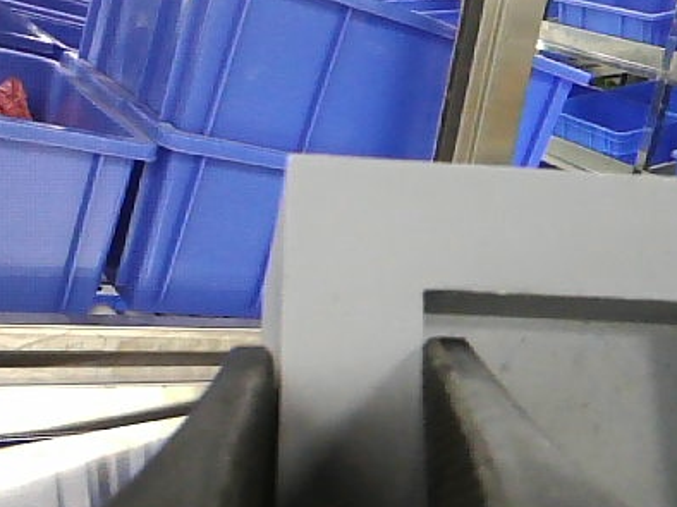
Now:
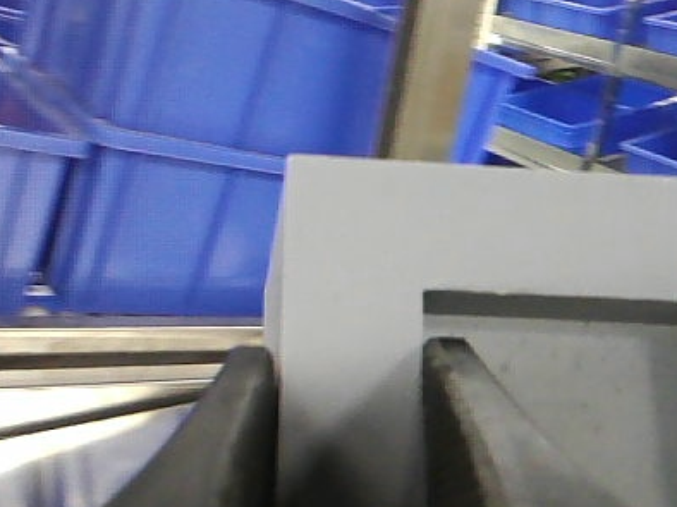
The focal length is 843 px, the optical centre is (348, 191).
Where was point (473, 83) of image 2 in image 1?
[530, 90]
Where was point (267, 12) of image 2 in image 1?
[327, 19]
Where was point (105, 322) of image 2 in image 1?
[168, 322]
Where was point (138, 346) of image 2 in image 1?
[199, 346]
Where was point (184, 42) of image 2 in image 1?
[248, 48]
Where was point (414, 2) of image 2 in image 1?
[477, 10]
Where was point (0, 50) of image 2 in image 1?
[65, 55]
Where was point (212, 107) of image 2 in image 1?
[273, 112]
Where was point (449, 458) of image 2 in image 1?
on the gripper
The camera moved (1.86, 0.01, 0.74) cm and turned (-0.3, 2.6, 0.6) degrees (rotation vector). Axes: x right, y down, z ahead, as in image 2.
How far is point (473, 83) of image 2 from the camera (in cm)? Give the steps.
In image 1: (530, 90)
Lens distortion: small
Without the rotation = (530, 90) rotated by (0.3, -2.6, -0.6) degrees = (489, 85)
Parallax in x = 489 - 473 = 16 px
Pixels from centre = 489 - 348 = 141 px
Depth = (focal length * move right - pixels from centre * move ahead) / parallax = (843 * 1.86 - 141 * 0.74) / 16 = (1567.98 - 104.34) / 16 = 1463.64 / 16 = 91.5 cm
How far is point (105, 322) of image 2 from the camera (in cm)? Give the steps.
In image 1: (168, 322)
Lens distortion: small
Without the rotation = (168, 322) rotated by (0.3, -2.6, -0.6) degrees = (129, 321)
Parallax in x = 129 - 105 = 24 px
Pixels from centre = 129 - 348 = -219 px
Depth = (focal length * move right - pixels from centre * move ahead) / parallax = (843 * 1.86 - (-219) * 0.74) / 24 = (1567.98 - (-162.06)) / 24 = 1730.04 / 24 = 72.1 cm
